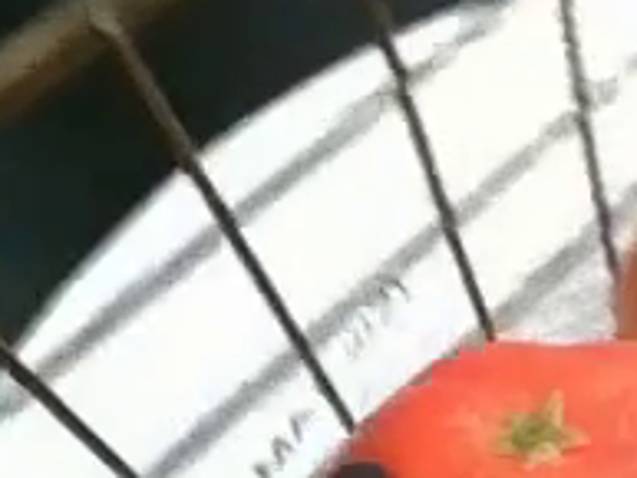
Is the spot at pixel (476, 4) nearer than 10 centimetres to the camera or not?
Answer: No.
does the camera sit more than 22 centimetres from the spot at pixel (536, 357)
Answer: No.
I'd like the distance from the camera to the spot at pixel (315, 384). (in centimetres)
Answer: 22.1 centimetres.
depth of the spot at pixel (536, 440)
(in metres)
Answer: 0.098 metres.
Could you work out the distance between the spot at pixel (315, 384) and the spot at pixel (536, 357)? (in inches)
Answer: 4.6 inches.
